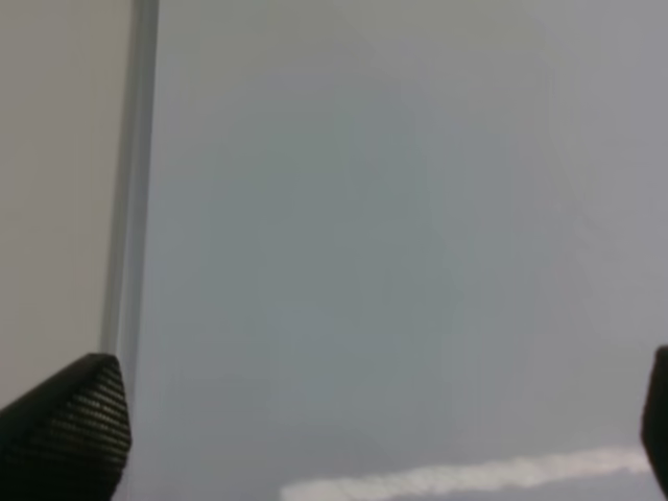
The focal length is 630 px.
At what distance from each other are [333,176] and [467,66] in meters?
0.138

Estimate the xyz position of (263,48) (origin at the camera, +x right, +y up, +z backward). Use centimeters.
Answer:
(-5.5, 15.6, -50.3)

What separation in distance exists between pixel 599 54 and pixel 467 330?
242mm

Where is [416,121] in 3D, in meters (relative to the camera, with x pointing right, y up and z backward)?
(0.063, 0.093, -0.473)

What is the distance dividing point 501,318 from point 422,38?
0.229m

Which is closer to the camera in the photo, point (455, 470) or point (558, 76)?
point (455, 470)

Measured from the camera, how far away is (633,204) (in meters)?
0.445

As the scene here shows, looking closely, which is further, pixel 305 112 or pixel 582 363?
pixel 305 112

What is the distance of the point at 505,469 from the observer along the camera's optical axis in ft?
1.274

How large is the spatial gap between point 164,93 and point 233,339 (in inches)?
8.03

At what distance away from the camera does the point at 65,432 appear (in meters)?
0.106

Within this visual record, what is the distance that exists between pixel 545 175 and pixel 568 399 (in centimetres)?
15.5

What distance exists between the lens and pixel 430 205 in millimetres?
448

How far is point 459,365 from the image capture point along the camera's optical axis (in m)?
0.409

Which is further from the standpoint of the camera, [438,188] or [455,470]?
[438,188]

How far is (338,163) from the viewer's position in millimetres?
463

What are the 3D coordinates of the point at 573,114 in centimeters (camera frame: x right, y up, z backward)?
(17.7, 9.7, -47.0)

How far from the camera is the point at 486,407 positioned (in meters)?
0.400

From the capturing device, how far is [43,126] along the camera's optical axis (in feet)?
1.558

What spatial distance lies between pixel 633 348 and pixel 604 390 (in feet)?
0.114

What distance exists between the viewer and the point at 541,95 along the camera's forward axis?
1.566 feet
